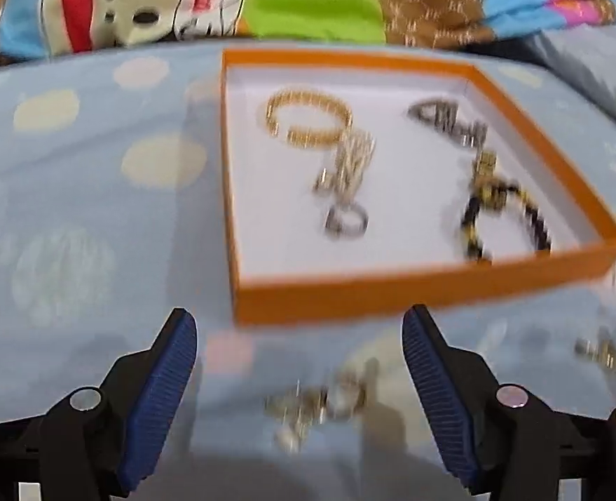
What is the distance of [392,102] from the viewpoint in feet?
1.000

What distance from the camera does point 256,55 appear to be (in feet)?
0.928

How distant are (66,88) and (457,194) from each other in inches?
11.31

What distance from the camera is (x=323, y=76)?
0.300 meters

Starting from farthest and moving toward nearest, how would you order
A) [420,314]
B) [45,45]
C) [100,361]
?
[45,45]
[100,361]
[420,314]

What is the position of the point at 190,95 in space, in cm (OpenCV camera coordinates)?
(-8.3, -10.8, 28.1)

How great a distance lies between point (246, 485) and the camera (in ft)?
0.431

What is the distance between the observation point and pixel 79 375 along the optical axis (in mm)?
146

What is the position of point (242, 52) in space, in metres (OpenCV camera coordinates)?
(-0.046, -0.139, 0.279)

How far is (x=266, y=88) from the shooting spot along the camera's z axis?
29.4cm

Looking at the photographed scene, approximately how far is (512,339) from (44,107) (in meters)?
0.325

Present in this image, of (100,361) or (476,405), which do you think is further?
(100,361)

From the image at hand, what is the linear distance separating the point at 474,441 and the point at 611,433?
0.029m

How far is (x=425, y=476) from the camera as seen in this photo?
0.454ft

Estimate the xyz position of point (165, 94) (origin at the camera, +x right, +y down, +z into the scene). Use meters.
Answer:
(-0.101, -0.109, 0.278)

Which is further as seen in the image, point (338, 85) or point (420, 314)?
point (338, 85)

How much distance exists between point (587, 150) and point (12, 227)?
1.369 feet

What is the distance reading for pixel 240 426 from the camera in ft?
0.476

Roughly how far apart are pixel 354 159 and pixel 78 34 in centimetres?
29.3

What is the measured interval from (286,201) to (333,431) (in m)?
0.119

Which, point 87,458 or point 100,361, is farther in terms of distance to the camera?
point 100,361

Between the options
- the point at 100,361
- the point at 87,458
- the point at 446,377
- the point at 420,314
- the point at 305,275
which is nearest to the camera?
the point at 87,458

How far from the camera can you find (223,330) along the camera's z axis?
0.169 metres
